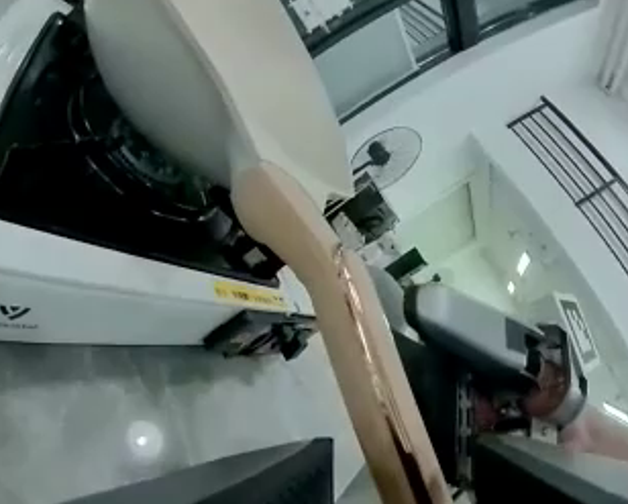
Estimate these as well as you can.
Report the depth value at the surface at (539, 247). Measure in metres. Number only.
3.58
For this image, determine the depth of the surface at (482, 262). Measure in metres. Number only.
6.16
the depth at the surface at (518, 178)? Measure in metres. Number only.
3.45
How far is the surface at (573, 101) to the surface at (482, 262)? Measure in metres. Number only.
3.83
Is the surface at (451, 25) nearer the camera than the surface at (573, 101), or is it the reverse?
surface at (451, 25)
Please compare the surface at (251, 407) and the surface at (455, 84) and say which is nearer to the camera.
surface at (251, 407)
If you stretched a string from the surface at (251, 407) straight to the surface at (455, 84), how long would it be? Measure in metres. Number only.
3.84
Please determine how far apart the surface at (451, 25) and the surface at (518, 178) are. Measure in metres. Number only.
2.07
